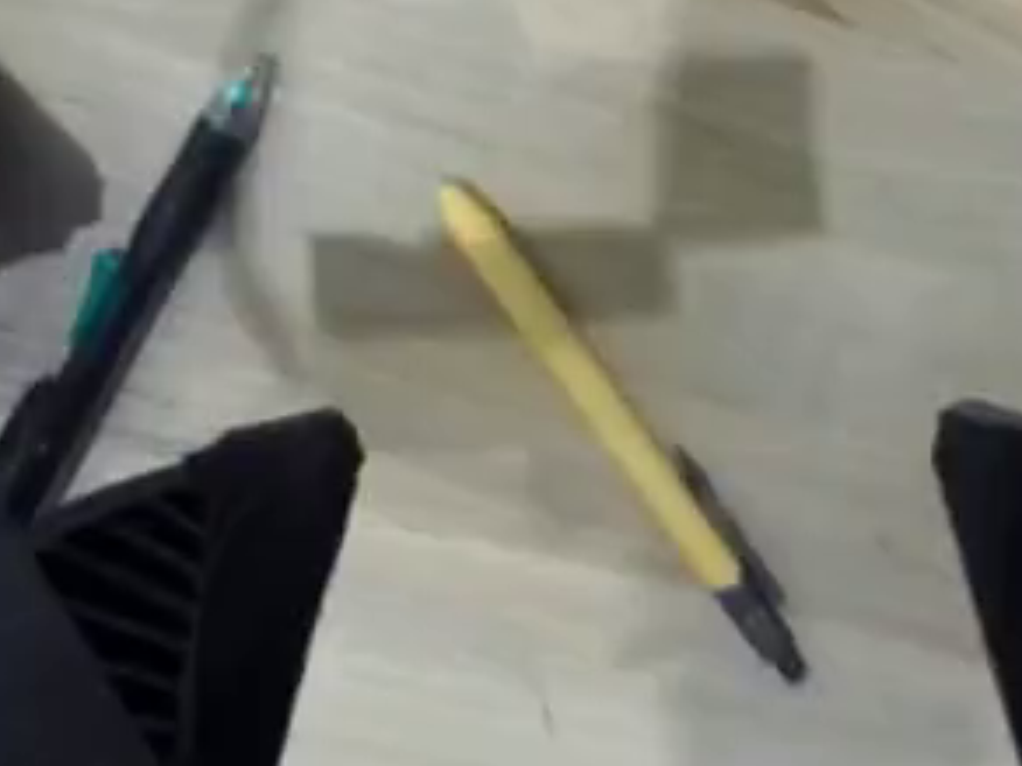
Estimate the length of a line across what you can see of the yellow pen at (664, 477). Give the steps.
True span ≈ 14.4 cm
Edges: (451, 184), (803, 668)
Span in the image = √((803 − 451)² + (668 − 184)²) = 598 px
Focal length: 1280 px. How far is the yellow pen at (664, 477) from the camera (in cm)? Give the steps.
Distance from the camera = focal length × true span ÷ span in the image = 1280 × 14.4 ÷ 598 = 30.8 cm
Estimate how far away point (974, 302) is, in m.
0.292
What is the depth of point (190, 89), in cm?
26.7
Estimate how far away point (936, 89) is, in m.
0.276
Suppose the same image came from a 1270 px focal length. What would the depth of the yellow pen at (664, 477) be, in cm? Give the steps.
Distance from the camera = focal length × true span ÷ span in the image = 1270 × 14.4 ÷ 598 = 30.6 cm
